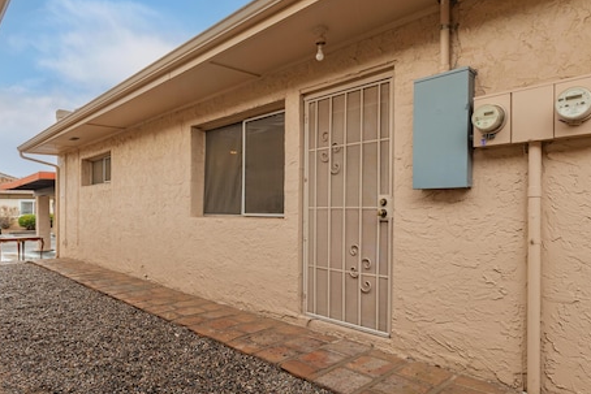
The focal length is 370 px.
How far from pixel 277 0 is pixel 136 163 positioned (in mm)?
4458

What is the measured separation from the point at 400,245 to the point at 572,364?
125 centimetres

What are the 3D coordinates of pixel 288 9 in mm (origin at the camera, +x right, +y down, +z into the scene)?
(-60, -1409, 2890)

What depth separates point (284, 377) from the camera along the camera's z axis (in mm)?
2450

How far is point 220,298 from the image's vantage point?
442 cm

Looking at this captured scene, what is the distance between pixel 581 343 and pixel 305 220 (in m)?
2.29

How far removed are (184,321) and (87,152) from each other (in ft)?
19.7

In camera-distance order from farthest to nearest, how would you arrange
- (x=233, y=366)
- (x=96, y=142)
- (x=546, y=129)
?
(x=96, y=142) > (x=233, y=366) > (x=546, y=129)

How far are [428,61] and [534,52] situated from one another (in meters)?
0.67

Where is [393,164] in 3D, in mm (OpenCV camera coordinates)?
(780, -250, 2971)

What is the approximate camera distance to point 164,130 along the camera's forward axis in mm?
5671

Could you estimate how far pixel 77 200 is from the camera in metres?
8.39

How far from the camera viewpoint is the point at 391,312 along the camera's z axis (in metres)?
2.92

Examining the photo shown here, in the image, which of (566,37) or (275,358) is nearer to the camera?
(566,37)

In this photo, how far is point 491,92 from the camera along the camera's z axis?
98.7 inches

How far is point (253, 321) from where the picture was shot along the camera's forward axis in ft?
12.1

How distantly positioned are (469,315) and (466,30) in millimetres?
1976

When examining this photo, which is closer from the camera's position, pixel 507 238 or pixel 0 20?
pixel 507 238

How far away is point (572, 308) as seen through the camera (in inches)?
83.2

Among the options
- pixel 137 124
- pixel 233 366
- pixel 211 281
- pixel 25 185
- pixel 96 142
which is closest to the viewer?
pixel 233 366

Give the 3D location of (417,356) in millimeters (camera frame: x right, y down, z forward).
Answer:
(914, 1212, 2694)

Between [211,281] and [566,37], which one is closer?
[566,37]

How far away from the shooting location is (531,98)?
229 cm
